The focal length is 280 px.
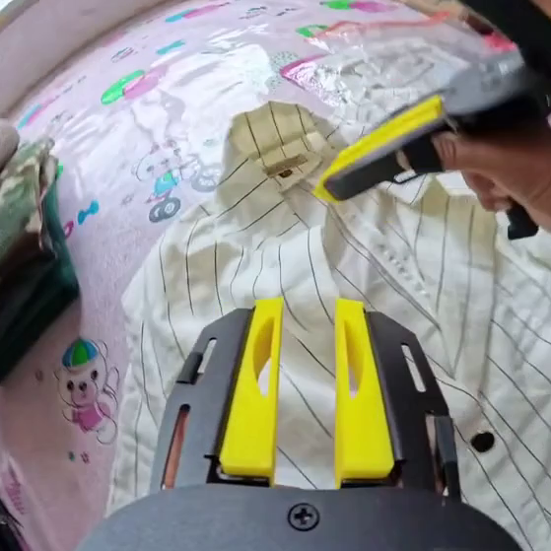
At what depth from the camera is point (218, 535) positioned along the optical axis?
38mm

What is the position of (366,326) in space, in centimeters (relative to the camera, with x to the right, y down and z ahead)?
(3.5, 1.9, 10.2)

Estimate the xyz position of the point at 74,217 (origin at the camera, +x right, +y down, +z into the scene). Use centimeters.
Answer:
(-35.0, -10.9, 41.1)

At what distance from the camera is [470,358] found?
229mm

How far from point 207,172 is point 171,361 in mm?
264

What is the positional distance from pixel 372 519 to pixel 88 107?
892 millimetres

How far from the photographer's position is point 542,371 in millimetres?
193

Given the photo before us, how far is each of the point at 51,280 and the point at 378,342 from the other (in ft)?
1.331

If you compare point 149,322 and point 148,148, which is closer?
point 149,322

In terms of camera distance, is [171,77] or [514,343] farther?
[171,77]

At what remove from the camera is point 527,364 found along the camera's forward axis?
206 millimetres

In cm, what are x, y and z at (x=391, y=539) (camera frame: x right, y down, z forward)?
(2.2, 5.0, 3.4)

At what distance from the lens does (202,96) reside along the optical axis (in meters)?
0.472

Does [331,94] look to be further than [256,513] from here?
Yes

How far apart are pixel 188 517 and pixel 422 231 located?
325 millimetres

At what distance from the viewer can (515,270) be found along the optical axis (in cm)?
24.9

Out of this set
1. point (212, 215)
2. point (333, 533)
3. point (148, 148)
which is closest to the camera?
point (333, 533)

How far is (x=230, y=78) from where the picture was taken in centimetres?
48.3

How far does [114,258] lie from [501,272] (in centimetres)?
49.6

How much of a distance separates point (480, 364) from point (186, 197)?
415mm

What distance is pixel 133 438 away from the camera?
0.829ft

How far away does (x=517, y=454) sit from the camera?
176mm

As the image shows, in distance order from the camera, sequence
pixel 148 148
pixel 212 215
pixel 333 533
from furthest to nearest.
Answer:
pixel 148 148, pixel 212 215, pixel 333 533
